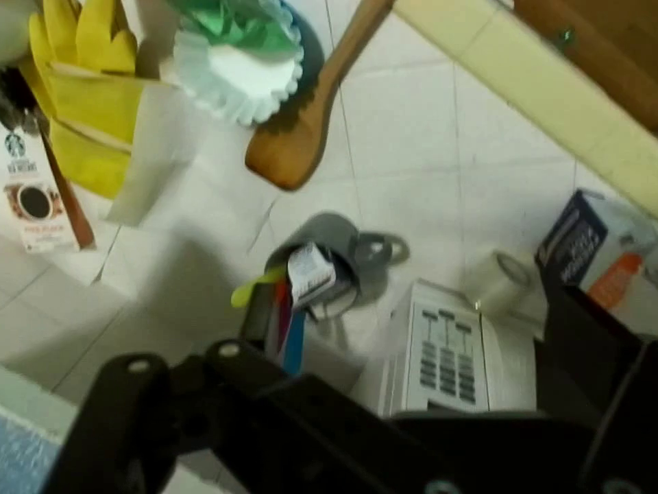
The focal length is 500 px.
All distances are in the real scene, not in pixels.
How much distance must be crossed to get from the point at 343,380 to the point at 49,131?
0.480m

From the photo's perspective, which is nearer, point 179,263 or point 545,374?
point 545,374

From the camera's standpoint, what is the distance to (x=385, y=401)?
0.472 metres

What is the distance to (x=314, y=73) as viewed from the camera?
1.582 ft

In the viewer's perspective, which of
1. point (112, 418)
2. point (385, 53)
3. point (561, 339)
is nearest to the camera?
point (112, 418)

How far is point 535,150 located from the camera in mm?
487

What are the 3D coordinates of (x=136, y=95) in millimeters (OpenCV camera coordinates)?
(-184, -146, 477)

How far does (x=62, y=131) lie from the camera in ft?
1.669

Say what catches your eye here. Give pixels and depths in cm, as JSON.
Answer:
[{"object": "boxy microwave", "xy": [449, 357], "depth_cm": 48.0}]

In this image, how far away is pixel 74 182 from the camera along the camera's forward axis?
0.553 metres

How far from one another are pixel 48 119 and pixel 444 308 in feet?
1.546

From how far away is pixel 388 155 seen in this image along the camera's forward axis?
520 mm

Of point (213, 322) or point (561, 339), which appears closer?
point (561, 339)

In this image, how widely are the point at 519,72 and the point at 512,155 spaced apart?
0.082m

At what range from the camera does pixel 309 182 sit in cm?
55.3

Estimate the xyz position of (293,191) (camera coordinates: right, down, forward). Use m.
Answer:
(-0.040, -0.062, 0.560)

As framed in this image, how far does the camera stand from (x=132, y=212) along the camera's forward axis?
58.7cm

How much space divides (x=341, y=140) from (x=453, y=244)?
0.169 metres
